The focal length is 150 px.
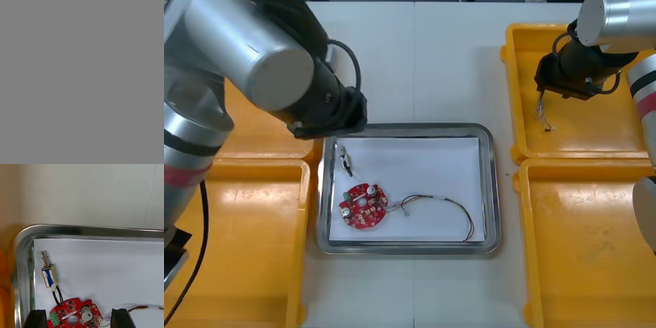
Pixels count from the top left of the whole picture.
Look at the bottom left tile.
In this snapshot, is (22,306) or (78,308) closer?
(22,306)

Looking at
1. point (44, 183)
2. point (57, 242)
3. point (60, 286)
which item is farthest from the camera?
point (60, 286)

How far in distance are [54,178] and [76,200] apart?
40mm

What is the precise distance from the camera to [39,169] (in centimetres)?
17.4

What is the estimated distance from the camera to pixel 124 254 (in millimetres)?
230

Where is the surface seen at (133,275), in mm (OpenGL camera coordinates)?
(86, -49, -244)

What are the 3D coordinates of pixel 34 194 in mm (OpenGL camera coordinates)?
(-60, 65, -180)

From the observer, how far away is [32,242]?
0.190 metres

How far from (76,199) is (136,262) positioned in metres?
0.140

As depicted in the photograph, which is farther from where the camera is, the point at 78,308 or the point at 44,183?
the point at 78,308

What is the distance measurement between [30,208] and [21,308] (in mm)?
137

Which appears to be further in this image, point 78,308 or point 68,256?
point 78,308

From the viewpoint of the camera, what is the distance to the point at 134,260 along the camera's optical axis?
23.7cm

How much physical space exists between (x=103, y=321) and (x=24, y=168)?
268 millimetres

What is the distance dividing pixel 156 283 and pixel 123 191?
17.2cm

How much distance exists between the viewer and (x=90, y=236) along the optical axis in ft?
0.598

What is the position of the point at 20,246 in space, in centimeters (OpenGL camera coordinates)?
(-7.3, -0.1, -17.0)

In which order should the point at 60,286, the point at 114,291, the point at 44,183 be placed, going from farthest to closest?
1. the point at 114,291
2. the point at 60,286
3. the point at 44,183

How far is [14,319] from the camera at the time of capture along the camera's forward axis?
200 millimetres

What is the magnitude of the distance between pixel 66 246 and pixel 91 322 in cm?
13.6

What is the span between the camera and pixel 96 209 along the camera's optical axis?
202 millimetres

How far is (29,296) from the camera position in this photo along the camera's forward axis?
206 mm

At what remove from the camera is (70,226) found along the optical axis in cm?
17.0
